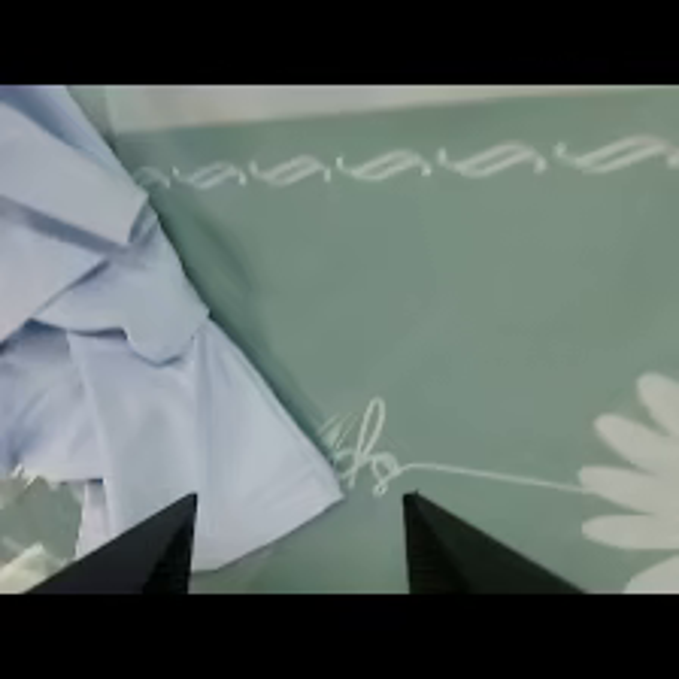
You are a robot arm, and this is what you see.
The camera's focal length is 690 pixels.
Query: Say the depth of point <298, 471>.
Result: I'd estimate 11.6 inches.
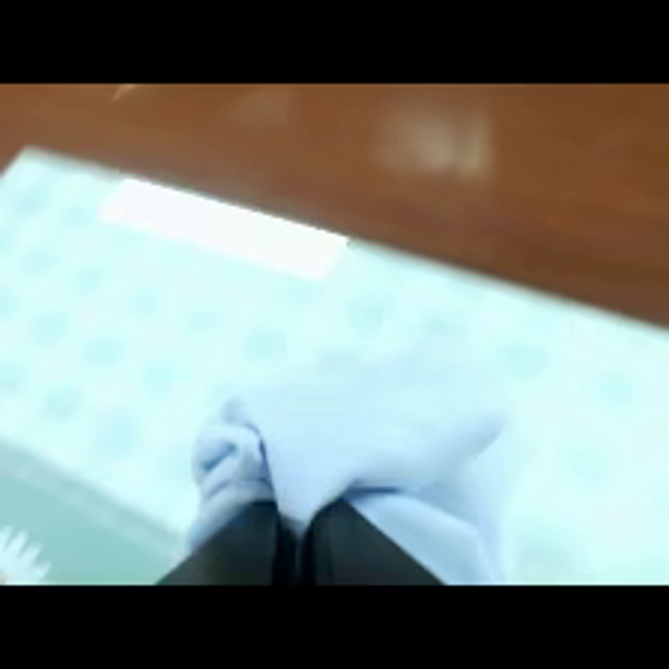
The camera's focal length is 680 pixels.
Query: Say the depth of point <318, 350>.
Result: I'd estimate 26.2 inches.
